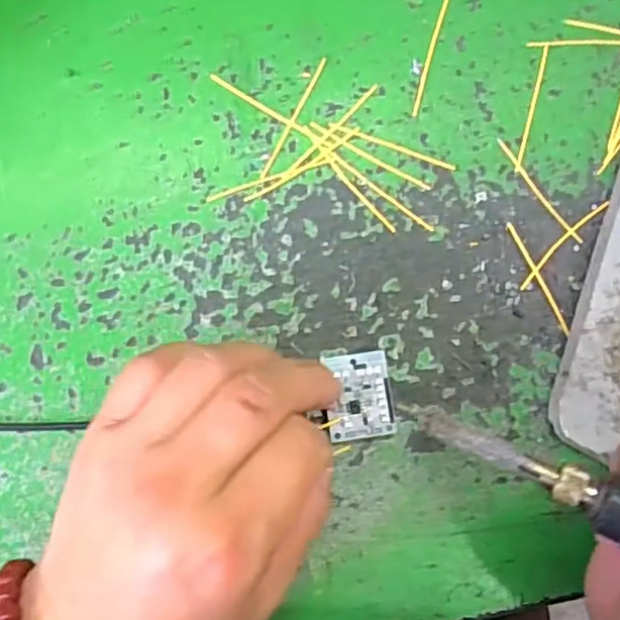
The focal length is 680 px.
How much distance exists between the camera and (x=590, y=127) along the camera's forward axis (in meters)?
0.282

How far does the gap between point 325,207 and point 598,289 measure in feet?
0.371

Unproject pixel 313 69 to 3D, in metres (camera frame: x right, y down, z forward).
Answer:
(0.001, -0.093, 0.263)

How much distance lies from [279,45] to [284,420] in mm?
148

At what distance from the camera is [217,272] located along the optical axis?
25.4 centimetres

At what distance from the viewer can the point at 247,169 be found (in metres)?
0.258

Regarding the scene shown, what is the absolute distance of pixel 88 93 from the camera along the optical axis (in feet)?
0.823

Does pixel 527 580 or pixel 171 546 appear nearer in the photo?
pixel 171 546

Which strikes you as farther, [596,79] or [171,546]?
[596,79]

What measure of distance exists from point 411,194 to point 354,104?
4.1 cm

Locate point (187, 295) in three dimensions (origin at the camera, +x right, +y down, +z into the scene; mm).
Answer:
(-46, -5, 252)

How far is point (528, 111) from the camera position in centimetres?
27.5

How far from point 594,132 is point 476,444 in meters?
0.149

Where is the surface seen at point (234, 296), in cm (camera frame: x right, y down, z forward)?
(-2.8, -0.5, 25.5)

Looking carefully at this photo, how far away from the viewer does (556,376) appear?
271 mm

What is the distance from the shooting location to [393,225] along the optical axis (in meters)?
0.265

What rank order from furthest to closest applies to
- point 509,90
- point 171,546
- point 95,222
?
1. point 509,90
2. point 95,222
3. point 171,546

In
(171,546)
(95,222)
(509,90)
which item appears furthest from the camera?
(509,90)

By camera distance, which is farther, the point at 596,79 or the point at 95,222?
the point at 596,79

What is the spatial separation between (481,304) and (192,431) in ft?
0.440

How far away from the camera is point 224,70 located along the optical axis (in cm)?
25.8

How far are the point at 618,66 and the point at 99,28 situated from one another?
0.208 meters

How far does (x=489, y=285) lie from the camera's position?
0.887 ft
